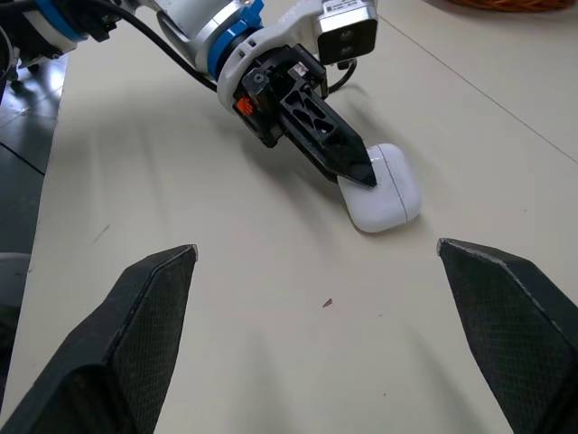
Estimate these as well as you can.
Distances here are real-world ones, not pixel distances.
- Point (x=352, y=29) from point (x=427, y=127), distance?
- 10.8cm
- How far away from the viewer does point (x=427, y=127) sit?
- 29.7cm
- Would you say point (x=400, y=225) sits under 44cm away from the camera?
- yes
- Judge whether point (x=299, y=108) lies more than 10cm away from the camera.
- yes
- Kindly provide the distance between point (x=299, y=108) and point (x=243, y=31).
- 7.3cm
